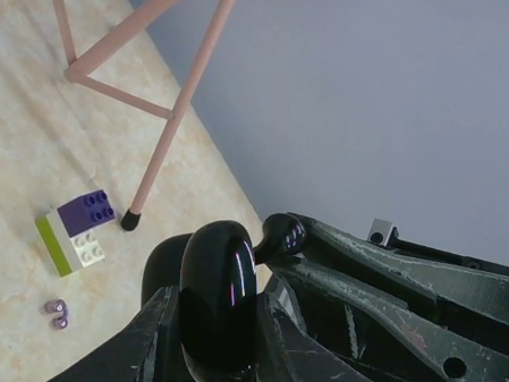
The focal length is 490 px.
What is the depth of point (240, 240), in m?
0.150
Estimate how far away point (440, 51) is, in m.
0.693
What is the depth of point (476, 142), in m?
0.736
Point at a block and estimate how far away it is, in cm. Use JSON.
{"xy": [85, 212], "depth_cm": 46.1}
